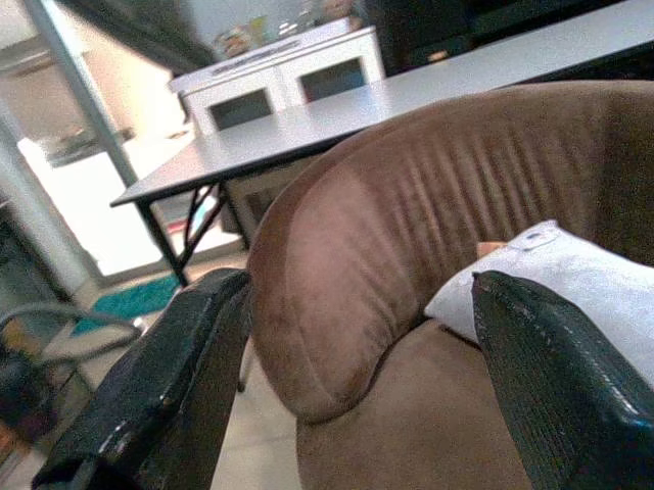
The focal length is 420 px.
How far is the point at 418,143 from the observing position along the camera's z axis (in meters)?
0.794

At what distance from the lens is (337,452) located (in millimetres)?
571

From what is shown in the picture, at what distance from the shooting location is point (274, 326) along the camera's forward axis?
0.607 m

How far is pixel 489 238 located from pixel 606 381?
0.731 meters

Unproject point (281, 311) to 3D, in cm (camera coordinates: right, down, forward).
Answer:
(-7.0, 9.8, 61.0)

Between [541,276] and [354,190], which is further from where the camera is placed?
[354,190]

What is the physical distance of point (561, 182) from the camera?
0.720 meters

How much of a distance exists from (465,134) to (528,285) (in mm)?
754

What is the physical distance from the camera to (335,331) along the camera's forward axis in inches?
25.07

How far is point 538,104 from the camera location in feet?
2.490

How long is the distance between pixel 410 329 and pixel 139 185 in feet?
2.716

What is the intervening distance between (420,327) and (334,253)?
7.98 inches

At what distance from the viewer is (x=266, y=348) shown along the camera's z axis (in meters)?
0.611

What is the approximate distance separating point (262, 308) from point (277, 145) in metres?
0.554

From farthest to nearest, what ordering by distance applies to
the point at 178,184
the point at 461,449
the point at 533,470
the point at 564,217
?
the point at 178,184, the point at 564,217, the point at 461,449, the point at 533,470

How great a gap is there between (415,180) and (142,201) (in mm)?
679

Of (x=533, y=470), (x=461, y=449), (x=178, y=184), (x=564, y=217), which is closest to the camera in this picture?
(x=533, y=470)

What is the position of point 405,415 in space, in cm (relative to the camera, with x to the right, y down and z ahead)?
(10.2, 23.2, 56.2)

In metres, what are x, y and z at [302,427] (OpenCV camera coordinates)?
(-0.042, 0.285, 0.649)

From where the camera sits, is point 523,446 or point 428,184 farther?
point 428,184

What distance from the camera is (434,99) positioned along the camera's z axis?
1.003m

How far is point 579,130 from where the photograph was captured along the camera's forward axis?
0.715 m

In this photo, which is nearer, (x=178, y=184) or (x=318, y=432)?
(x=318, y=432)
